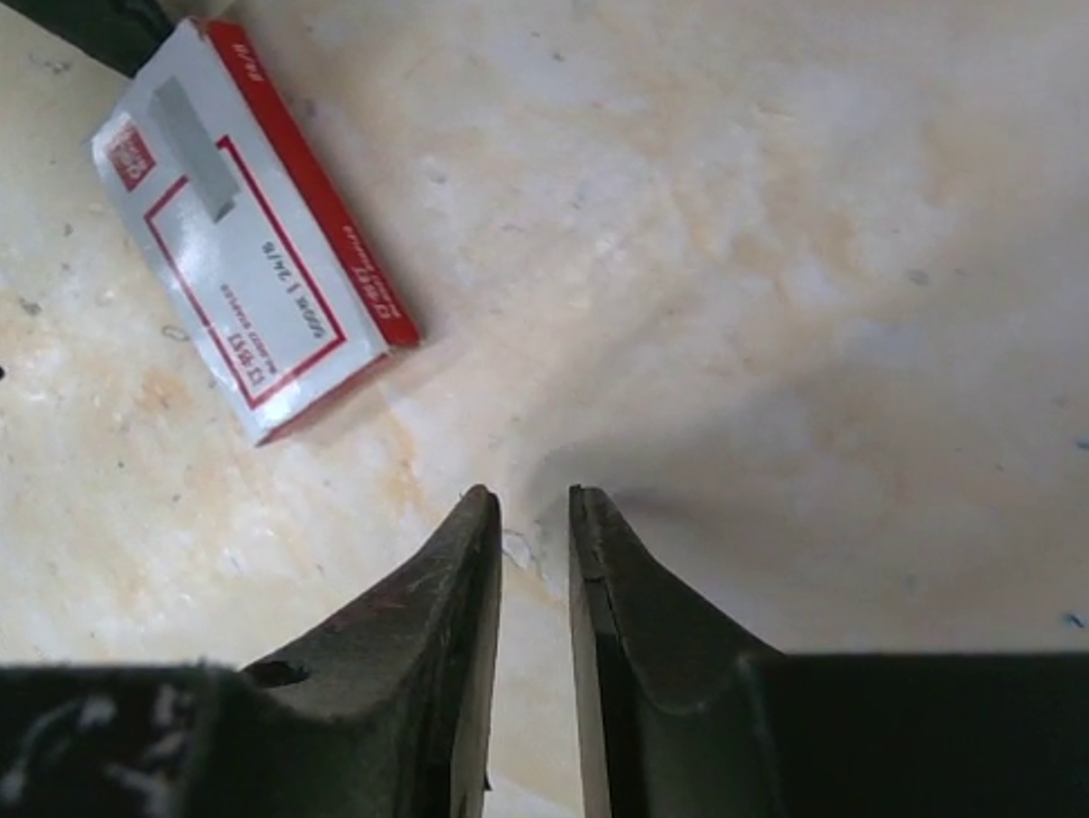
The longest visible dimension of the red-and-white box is 6.9 centimeters.
